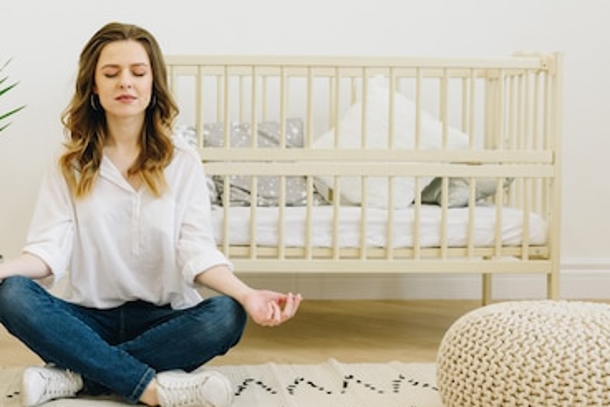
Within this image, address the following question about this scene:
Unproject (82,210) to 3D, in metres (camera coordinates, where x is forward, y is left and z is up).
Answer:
(1.93, 0.47, -0.02)

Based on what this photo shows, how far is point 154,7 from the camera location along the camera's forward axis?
289cm

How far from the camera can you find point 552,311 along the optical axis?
1.69 metres

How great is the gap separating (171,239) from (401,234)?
720 mm

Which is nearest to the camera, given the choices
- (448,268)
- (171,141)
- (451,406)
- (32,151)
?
(451,406)

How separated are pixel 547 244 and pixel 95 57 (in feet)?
4.31

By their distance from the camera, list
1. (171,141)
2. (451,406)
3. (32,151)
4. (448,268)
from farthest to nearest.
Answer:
1. (32,151)
2. (448,268)
3. (171,141)
4. (451,406)

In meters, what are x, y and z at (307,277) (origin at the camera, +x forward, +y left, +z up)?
(3.06, -0.01, -0.24)

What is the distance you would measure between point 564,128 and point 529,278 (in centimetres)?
52

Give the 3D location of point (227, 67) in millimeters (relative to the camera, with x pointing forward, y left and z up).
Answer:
(2308, 195, 347)

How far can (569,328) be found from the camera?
5.25ft

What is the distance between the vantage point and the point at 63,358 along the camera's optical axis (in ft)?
5.79

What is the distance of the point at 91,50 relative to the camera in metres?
1.94

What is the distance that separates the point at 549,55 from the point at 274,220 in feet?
2.80

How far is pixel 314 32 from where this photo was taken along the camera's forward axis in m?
2.97

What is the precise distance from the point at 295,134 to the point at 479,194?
579 mm

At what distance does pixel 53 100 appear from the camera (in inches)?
113

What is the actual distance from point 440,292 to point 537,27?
938 mm

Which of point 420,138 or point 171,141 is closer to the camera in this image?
point 171,141

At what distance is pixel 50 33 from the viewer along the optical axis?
2.84 metres

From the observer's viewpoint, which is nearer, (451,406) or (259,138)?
(451,406)

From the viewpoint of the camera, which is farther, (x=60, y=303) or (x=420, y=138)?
(x=420, y=138)

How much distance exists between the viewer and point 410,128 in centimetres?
269
